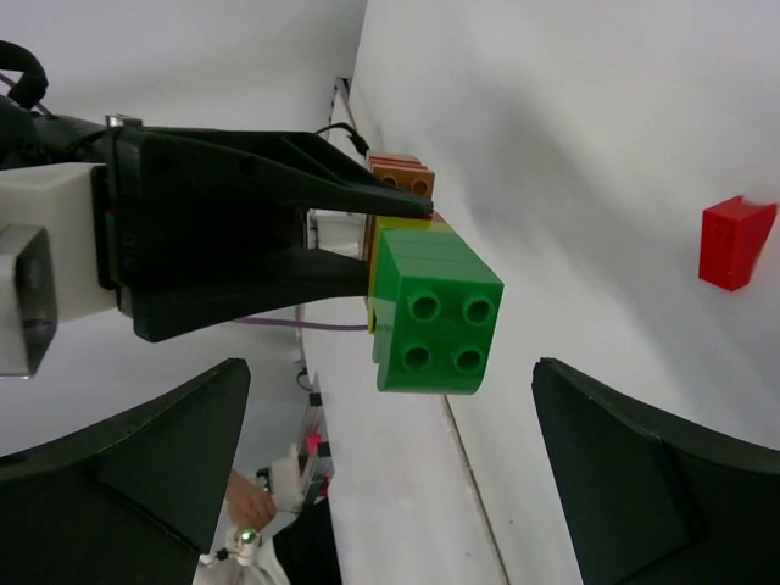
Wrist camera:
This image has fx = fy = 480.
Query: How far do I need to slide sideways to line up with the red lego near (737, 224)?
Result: 5.1 inches right.
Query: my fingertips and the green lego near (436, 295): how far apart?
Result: 1.1 inches.
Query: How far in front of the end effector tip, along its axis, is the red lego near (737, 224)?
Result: 2.1 inches.
